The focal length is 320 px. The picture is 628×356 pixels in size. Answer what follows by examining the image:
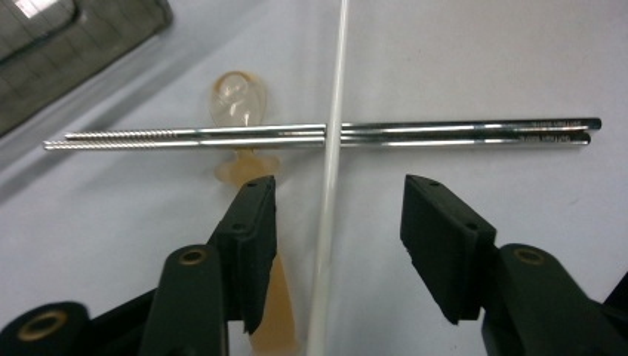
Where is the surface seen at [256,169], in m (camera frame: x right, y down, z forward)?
(-0.024, -0.004, 0.137)

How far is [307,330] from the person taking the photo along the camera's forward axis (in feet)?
0.444

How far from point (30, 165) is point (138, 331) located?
0.423 ft

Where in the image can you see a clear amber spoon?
(237, 100)

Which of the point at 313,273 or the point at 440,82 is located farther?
the point at 440,82

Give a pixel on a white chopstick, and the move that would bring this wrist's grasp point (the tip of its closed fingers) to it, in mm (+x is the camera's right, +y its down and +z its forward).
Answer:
(335, 89), offset (1, -51, 46)

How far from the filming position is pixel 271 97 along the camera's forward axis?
0.520 feet

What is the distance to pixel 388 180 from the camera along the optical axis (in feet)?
0.500

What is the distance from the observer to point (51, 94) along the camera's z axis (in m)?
0.142

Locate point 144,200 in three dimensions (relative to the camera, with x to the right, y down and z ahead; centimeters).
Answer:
(-7.6, 1.0, 14.3)

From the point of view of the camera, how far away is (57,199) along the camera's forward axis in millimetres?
141

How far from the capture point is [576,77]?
0.172 metres

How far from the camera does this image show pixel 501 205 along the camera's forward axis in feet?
0.502

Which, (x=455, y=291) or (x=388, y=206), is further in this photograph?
(x=388, y=206)

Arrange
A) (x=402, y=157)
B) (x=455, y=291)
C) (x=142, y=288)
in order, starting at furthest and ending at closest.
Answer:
(x=402, y=157), (x=142, y=288), (x=455, y=291)

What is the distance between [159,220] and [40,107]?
7.5 cm

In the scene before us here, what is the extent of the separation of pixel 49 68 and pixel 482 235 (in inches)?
6.69

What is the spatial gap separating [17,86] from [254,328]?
0.140 m

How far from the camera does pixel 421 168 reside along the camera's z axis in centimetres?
15.5
